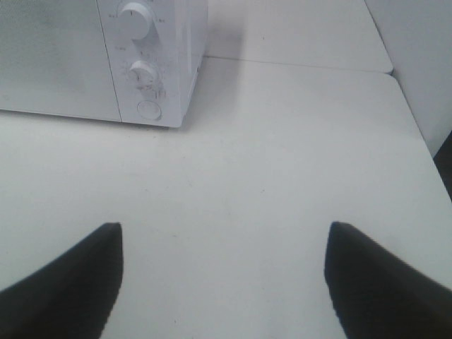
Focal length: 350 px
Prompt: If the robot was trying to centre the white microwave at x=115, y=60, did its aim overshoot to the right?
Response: Yes.

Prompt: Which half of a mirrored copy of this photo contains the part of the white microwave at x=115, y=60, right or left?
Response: Right.

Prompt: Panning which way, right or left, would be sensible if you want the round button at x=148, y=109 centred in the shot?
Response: Left.

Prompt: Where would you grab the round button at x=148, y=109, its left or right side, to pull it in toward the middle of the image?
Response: Right.

